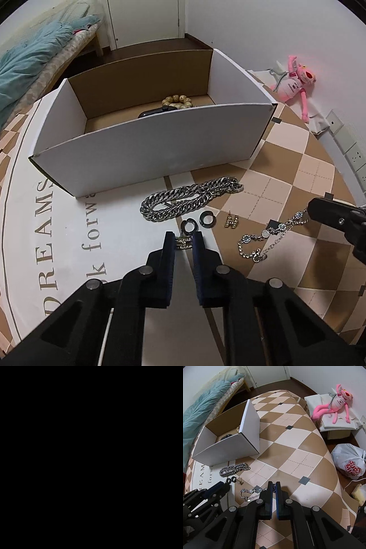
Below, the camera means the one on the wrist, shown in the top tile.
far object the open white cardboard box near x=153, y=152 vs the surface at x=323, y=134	surface at x=323, y=134
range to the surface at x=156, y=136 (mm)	109
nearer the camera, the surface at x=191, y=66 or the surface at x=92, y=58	surface at x=191, y=66
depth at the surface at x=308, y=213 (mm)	119
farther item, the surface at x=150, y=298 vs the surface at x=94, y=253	surface at x=94, y=253
